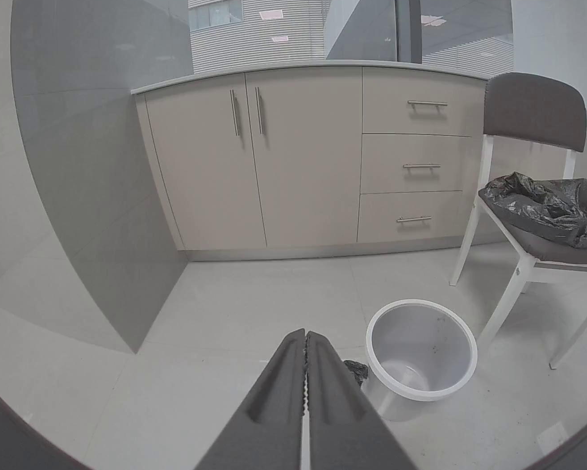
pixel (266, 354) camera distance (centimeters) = 67.3
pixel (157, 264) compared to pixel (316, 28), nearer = pixel (157, 264)
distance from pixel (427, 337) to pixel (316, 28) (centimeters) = 149.0
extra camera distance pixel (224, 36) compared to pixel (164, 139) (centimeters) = 28.6
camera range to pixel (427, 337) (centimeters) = 50.4
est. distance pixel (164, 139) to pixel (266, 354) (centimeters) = 80.2
